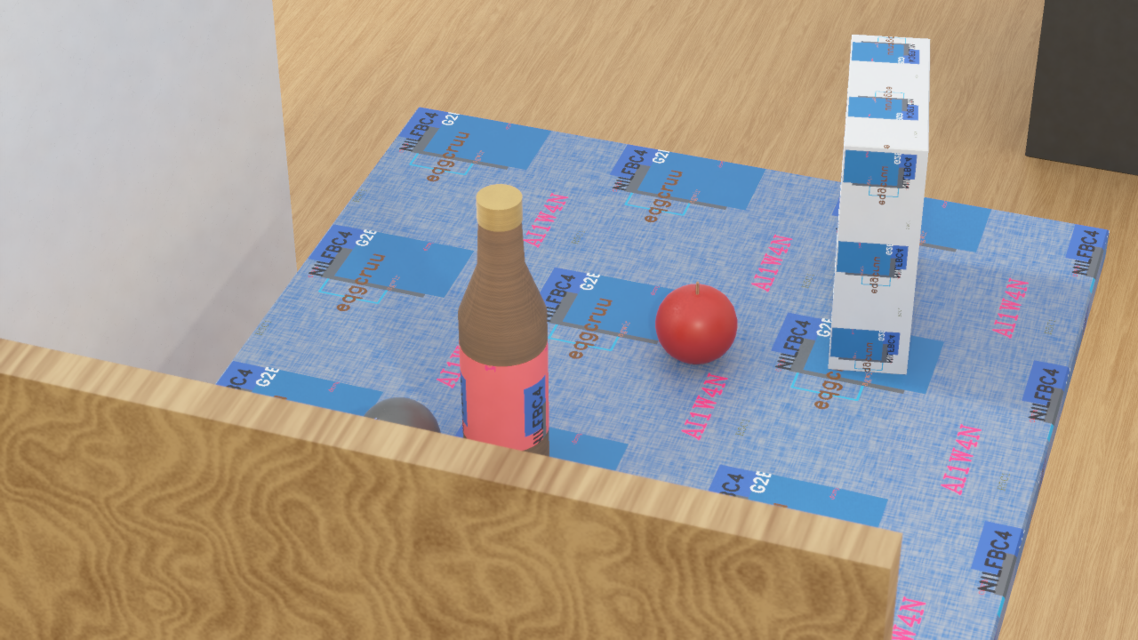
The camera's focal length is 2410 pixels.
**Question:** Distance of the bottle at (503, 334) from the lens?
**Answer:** Depth: 1.59 meters.

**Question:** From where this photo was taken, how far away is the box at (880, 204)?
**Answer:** It's about 1.69 meters away.

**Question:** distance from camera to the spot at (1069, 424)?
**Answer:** 3.18 meters from the camera.

